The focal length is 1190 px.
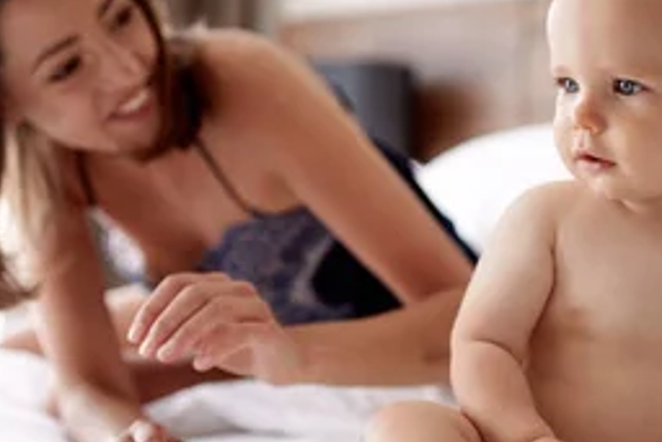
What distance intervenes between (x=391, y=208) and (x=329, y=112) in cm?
15

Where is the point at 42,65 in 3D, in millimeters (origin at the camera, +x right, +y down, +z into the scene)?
(-293, -157, 1227)

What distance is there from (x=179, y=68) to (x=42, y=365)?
456 millimetres

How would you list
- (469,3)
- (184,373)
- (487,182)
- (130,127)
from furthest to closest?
1. (469,3)
2. (487,182)
3. (184,373)
4. (130,127)

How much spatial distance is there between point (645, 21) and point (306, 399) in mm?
655

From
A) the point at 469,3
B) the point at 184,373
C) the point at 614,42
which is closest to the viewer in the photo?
the point at 614,42

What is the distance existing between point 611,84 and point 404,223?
560 mm

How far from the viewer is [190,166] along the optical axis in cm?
151

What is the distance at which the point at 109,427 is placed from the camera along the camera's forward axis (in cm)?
119

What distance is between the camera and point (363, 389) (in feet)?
4.21

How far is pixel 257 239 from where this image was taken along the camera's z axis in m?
1.50

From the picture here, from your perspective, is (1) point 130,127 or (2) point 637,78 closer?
(2) point 637,78

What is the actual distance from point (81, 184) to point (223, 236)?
0.63 ft

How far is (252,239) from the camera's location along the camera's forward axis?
1.50 meters

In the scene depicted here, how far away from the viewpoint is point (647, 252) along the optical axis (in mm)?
882

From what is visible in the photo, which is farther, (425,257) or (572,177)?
(425,257)

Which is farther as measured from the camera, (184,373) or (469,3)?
(469,3)

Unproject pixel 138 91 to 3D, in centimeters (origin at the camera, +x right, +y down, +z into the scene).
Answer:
(-21, -14, 128)

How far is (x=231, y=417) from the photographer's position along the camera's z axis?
1.33 m

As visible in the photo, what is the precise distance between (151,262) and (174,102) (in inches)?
12.5

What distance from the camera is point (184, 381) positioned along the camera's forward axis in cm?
158

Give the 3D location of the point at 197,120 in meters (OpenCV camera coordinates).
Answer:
(-0.16, -0.12, 1.44)

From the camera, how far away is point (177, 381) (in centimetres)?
157
